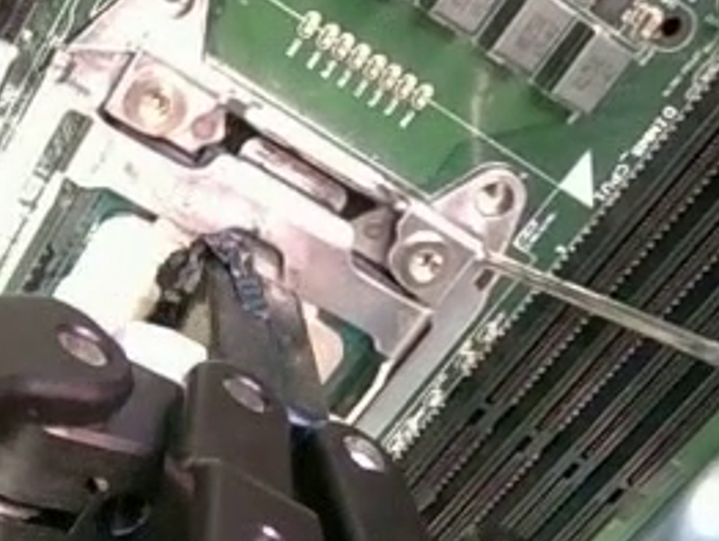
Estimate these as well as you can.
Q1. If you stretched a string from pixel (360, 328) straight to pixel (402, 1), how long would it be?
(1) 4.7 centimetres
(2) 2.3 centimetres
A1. 1

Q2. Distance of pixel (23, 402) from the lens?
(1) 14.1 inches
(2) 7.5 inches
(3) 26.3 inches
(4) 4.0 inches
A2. 4

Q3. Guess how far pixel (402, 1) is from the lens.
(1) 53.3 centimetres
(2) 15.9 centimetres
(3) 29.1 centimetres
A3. 2

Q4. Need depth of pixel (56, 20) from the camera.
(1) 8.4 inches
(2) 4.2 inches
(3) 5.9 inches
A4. 3

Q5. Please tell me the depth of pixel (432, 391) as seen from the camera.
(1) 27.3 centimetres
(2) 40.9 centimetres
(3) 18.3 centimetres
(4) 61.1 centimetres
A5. 3

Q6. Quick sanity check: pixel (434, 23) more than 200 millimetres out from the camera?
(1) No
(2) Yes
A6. 1

